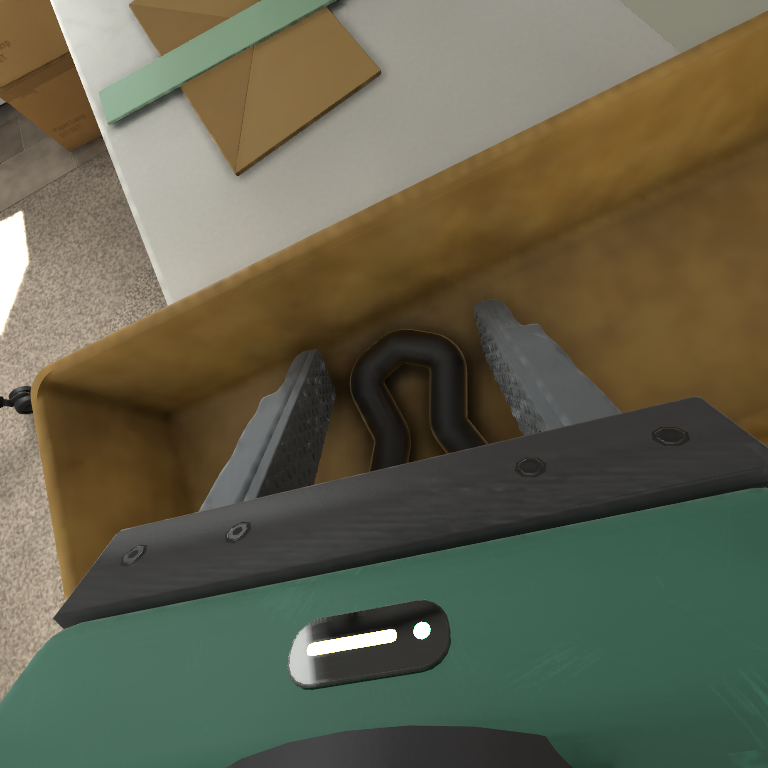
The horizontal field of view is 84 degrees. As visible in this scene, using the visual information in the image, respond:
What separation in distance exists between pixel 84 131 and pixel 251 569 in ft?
5.518

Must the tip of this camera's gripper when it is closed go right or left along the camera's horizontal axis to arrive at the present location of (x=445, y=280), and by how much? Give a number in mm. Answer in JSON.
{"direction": "right", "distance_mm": 21}

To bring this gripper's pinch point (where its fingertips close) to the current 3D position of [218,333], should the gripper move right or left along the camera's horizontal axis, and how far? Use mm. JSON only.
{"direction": "left", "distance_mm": 75}

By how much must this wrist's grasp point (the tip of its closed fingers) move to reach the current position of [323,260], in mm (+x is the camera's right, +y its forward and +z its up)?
(-30, -27, 32)

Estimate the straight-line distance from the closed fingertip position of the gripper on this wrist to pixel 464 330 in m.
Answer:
0.033

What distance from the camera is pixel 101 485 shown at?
16.6 cm

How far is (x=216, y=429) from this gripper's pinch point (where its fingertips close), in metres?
0.100

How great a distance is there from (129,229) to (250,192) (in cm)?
120.4

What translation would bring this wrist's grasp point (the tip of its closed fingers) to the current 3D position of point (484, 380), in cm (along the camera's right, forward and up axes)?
(3.7, 0.3, -1.3)

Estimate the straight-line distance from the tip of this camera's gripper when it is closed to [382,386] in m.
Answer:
0.017

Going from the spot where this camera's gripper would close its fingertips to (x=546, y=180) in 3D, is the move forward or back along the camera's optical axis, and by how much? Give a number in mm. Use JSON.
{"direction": "back", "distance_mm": 24}

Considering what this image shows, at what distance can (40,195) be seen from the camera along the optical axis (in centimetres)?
129.8

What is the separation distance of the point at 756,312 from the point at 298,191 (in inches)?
8.72

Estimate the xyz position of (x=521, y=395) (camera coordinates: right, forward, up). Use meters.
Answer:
(0.036, 0.110, -0.003)

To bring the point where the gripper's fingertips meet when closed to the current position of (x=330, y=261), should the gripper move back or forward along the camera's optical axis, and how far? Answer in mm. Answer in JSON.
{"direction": "back", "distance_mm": 25}

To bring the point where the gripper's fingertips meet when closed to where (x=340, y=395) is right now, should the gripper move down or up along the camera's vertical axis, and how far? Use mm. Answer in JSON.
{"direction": "down", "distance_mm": 19}

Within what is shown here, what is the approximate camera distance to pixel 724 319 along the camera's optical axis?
175 mm

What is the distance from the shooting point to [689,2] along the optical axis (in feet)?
0.696

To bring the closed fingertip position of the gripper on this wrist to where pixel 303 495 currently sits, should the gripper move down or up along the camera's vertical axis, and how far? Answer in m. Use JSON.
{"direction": "down", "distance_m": 0.034}

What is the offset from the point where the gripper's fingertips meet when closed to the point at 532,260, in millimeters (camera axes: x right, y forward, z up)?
(60, 10, 42)
